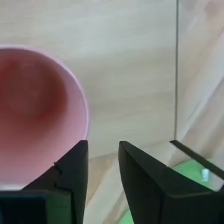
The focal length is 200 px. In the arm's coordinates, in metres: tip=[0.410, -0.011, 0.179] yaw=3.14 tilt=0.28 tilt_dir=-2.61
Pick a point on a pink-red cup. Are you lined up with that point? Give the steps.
Pink-red cup: at (9, 106)
Spot straight below the gripper: (69, 108)
Error right in the image: about -0.063 m
Error up in the image: about 0.006 m
Image right, in the arm's axes = (cos(yaw), sin(yaw)) = (cos(3.14), sin(3.14)) = (-1.000, 0.002)
Image up, in the arm's axes = (-sin(yaw), cos(yaw)) = (-0.002, -1.000)
Move = error right * image right + error up * image up = -0.063 * (-1.000, 0.002) + 0.006 * (-0.002, -1.000) = (0.063, -0.006) m
New position = tip + move = (0.410, -0.011) + (0.063, -0.006) = (0.473, -0.017) m
Distance to move = sqrt(0.063^2 + (-0.006)^2) = 0.063 m
Lined up (within 0.02 m)? 0.063 >= 0.02, so no
